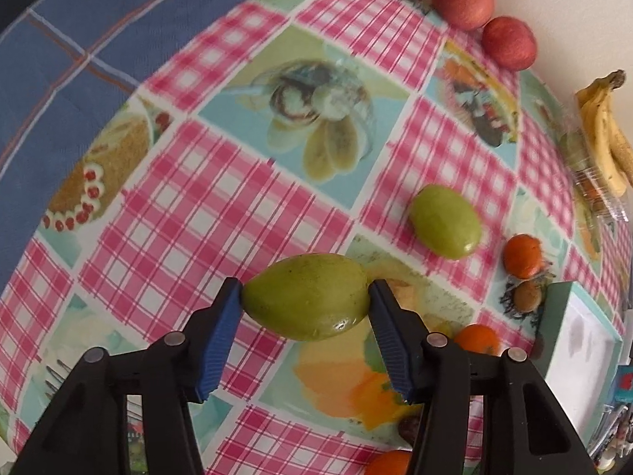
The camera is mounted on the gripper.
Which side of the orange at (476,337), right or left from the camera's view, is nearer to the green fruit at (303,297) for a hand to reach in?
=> Left
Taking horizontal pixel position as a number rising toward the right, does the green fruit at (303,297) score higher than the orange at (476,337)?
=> No
